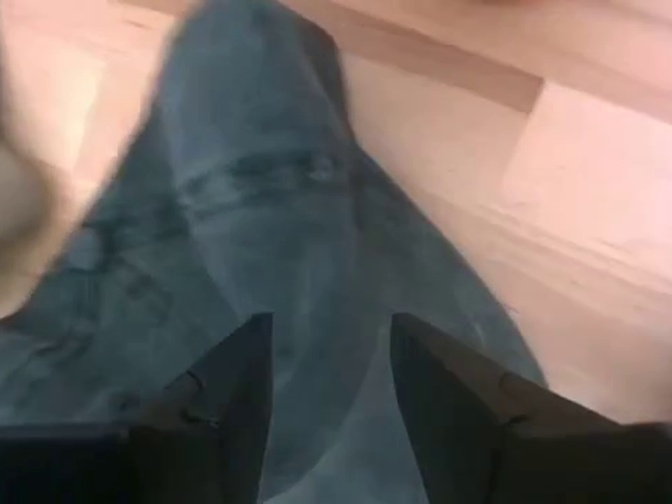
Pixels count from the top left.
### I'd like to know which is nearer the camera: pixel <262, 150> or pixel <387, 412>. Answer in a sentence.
When pixel <262, 150> and pixel <387, 412> are compared by distance to the camera, the closer is pixel <262, 150>.

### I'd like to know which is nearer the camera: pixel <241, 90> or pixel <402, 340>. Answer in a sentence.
When pixel <241, 90> and pixel <402, 340> are compared by distance to the camera, the closer is pixel <402, 340>.

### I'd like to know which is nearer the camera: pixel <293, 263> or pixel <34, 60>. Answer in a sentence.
When pixel <293, 263> and pixel <34, 60> are compared by distance to the camera, the closer is pixel <293, 263>.

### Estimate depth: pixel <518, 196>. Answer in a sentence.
In this image, the depth of pixel <518, 196> is roughly 6.4 in.

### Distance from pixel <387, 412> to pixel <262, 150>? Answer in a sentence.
Measured in 3D, the distance from pixel <262, 150> to pixel <387, 412> is 4.0 in.

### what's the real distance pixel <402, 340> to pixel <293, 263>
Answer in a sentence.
Pixel <293, 263> lies at a distance from pixel <402, 340> of about 1.8 in.

